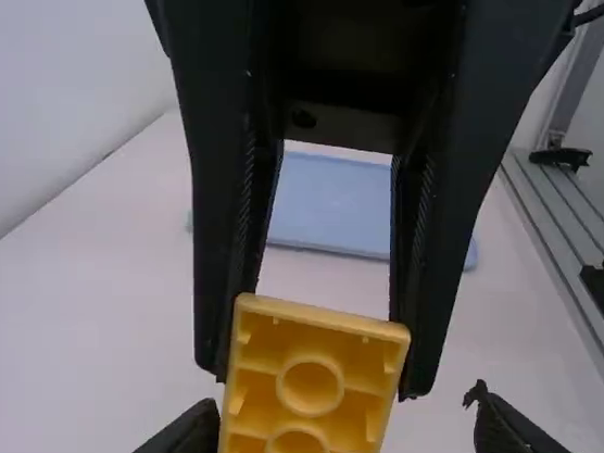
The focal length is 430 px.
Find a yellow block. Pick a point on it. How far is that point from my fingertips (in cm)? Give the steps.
Where the fingertips would meet: pixel (349, 418), depth ≈ 9.5 cm
Yellow block: pixel (314, 372), depth ≈ 7.9 cm
Ahead = object depth - fingertip depth = 7.9 - 9.5 = -1.6 cm
Right of the fingertips ≈ -0.7 cm
Down from the fingertips ≈ -1.4 cm
Total distance = sqrt(ahead^2 + right^2 + down^2) = sqrt((-1.6)^2 + (-0.7)^2 + (-1.4)^2) = 2.2 cm
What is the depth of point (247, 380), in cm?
7.8
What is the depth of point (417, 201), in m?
0.11
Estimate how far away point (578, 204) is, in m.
0.69
